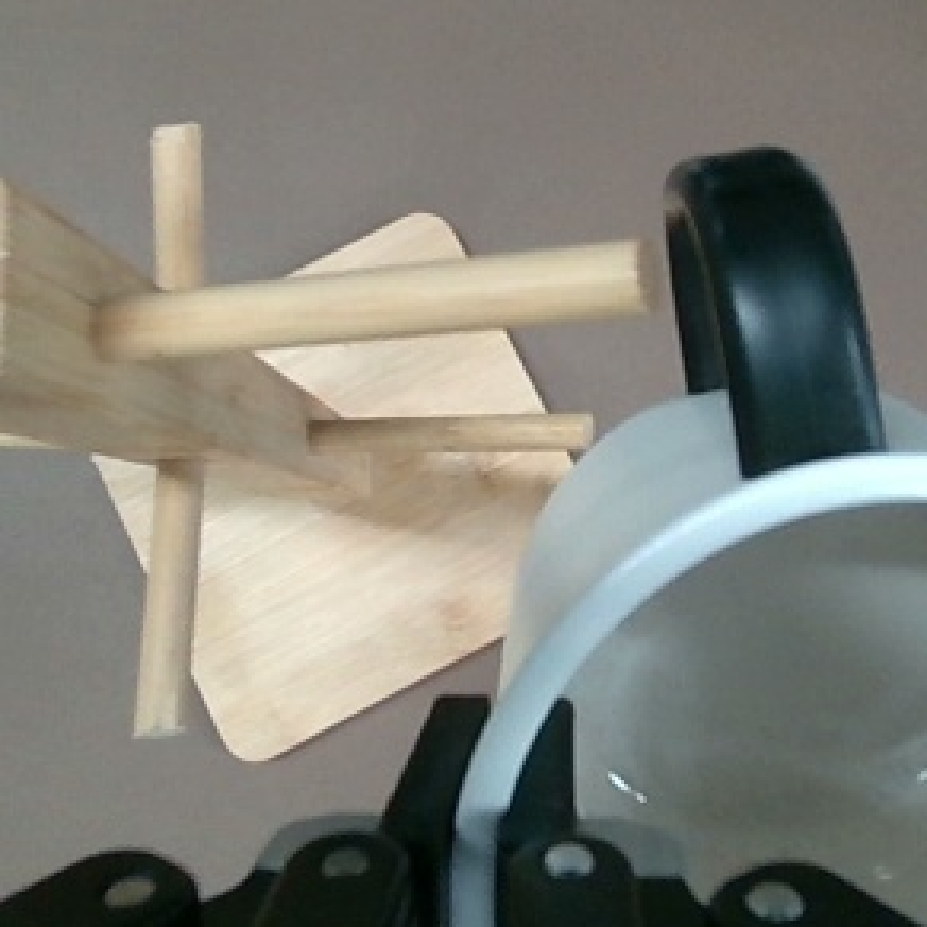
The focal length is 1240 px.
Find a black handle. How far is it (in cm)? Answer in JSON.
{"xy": [769, 301], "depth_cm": 12.8}
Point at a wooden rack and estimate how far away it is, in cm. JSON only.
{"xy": [20, 316], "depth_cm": 14.7}
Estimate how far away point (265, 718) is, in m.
0.45
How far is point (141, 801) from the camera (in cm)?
45.4
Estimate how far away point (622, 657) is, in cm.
20.4
